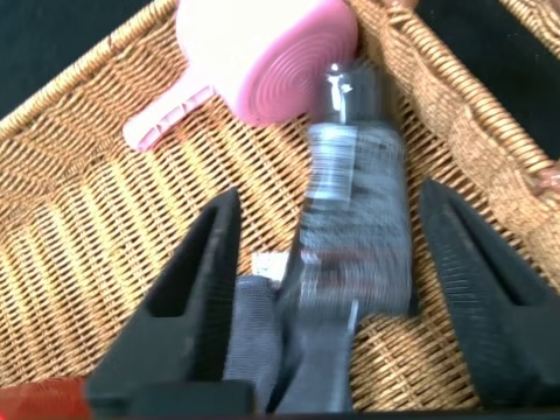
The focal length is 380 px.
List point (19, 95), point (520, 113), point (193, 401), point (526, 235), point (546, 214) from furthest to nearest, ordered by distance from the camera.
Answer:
point (19, 95) → point (520, 113) → point (526, 235) → point (546, 214) → point (193, 401)

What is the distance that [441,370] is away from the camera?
0.621 feet

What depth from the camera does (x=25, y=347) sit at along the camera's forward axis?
27.5 centimetres

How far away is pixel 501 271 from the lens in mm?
84

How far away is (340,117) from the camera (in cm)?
19.4

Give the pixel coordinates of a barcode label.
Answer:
(333, 161)

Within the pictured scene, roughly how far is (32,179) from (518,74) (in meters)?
0.323

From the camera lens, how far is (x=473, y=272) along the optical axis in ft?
0.276

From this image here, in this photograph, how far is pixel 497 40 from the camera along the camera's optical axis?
213mm

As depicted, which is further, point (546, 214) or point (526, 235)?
point (526, 235)

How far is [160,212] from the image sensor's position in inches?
10.28

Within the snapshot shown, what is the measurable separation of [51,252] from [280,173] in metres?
0.182

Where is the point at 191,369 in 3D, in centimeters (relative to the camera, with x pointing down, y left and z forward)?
(2.9, 1.6, 6.8)

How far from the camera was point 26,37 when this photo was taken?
0.352m

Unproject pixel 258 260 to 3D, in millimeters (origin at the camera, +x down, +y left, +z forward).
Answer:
(28, 12, 211)

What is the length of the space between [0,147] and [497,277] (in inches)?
11.14

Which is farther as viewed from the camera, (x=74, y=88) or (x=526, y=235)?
(x=74, y=88)

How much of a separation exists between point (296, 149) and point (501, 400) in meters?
0.184
